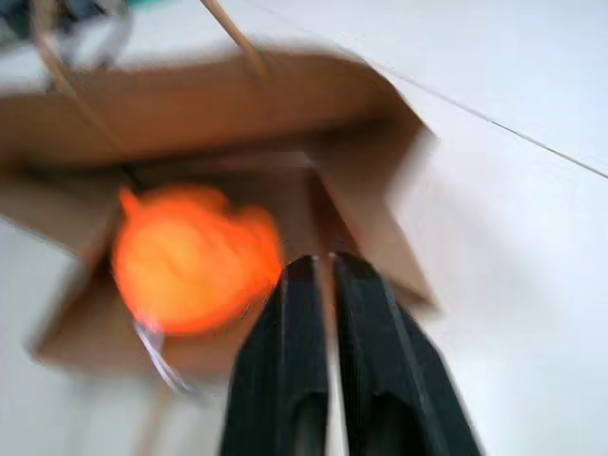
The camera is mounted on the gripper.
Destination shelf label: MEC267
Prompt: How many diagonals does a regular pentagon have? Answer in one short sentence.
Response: A regular pentagon has five diagonals.

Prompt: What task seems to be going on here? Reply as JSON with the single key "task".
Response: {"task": "moving an orange item into or out of a bag"}

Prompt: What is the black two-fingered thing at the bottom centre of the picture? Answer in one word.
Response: Gripper

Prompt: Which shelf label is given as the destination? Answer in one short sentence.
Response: The destination shelf label is MEC267.

Prompt: Now find how far the orange toy near (194,257) is from the spot at (218,298). No need to be exact. Tell me briefly.
Response: 2 centimeters

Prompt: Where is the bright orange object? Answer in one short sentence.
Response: The bright orange object is in a brown paper bag.

Prompt: In this image, which is closer: the spot at (218,298) or the spot at (307,334)? Tell me briefly.
Response: The spot at (307,334) is nearer.

